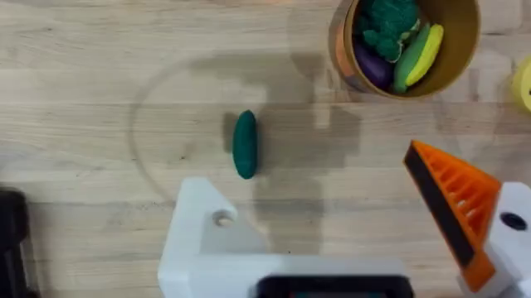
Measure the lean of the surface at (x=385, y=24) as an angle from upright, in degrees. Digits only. 81
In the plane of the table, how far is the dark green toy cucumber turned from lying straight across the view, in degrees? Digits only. 90
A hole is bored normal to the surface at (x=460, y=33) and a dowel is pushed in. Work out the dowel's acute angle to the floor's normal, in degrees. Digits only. 80
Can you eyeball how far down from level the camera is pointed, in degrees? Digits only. 85
